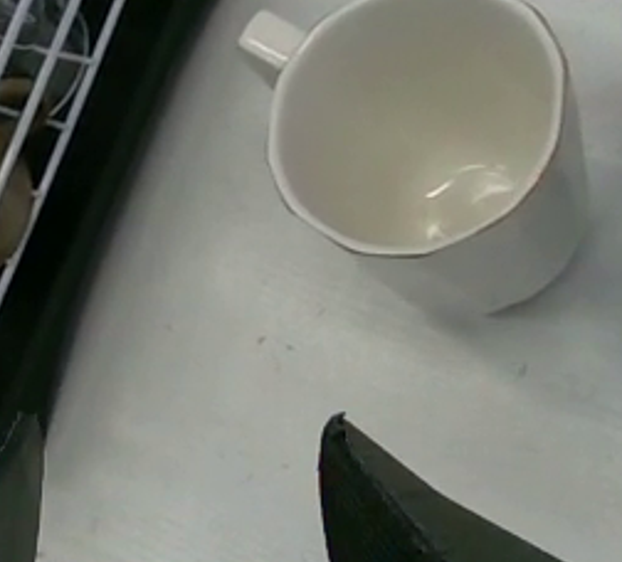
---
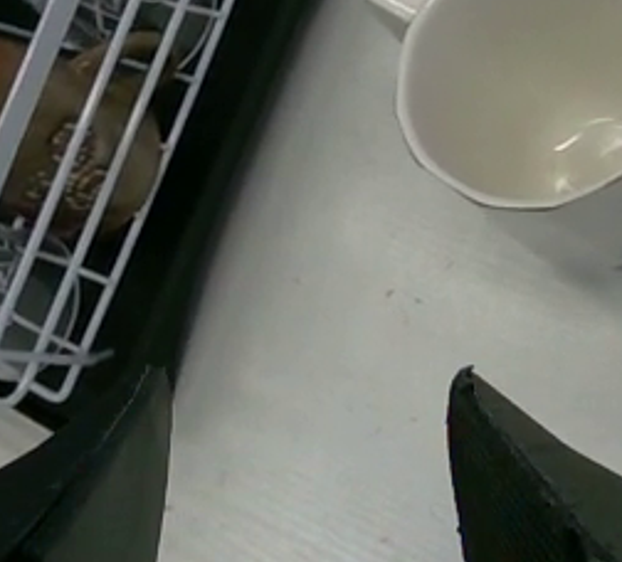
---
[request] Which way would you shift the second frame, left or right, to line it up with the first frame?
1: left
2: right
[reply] 1: left
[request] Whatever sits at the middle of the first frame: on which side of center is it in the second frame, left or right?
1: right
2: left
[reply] 1: right
